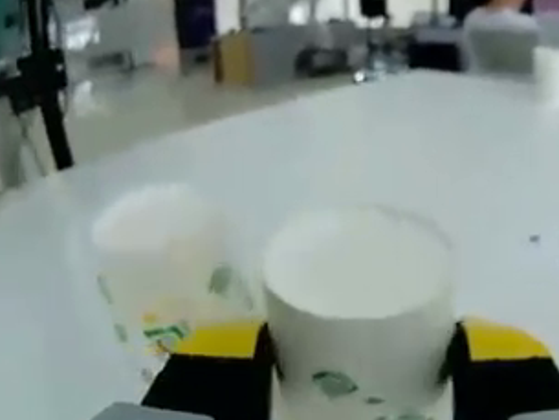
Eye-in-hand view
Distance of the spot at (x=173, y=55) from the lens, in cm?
561.1cm or so.
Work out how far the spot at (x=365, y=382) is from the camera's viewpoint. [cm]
It's 8.8cm away.
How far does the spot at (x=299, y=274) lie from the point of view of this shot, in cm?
9.5cm from the camera.
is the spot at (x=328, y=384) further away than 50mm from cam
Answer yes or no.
yes
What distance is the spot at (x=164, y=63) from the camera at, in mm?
The spot at (x=164, y=63) sits about 5619mm away.
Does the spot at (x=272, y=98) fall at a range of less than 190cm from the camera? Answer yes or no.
no
